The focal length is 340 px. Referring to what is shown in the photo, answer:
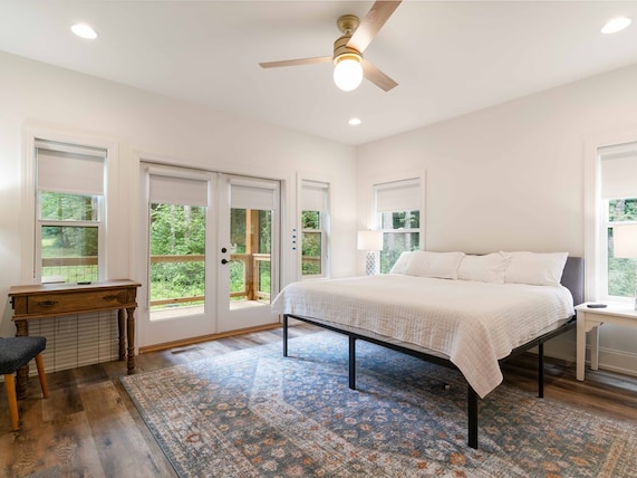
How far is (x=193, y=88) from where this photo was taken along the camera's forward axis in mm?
3459

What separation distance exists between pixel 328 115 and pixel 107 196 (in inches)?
105

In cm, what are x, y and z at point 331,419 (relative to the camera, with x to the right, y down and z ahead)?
(9, 117, 219)

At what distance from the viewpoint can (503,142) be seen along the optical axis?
3849mm

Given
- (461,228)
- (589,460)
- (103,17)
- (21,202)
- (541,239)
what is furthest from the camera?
(461,228)

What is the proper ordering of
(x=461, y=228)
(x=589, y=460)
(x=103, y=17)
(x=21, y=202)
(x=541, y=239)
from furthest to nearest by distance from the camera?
(x=461, y=228) > (x=541, y=239) > (x=21, y=202) > (x=103, y=17) > (x=589, y=460)

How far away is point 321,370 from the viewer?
3.00 meters

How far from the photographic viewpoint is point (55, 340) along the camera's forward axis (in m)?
3.01

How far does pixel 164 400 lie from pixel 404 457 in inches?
67.7

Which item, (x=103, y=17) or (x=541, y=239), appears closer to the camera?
(x=103, y=17)

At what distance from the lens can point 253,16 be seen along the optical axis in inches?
92.0

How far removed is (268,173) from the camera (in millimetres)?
4484

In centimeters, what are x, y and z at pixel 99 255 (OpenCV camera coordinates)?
(-216, 16, 329)

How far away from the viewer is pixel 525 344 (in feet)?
7.47

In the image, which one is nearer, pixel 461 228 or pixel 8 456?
pixel 8 456

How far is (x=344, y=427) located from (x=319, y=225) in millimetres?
3450

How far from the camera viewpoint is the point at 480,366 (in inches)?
73.3

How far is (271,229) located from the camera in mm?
4676

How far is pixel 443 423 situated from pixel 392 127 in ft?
12.3

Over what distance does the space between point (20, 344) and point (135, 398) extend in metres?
0.84

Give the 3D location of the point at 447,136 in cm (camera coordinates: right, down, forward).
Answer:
(168, -133, 438)

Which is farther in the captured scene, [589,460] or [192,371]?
[192,371]

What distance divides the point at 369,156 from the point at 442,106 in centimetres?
159
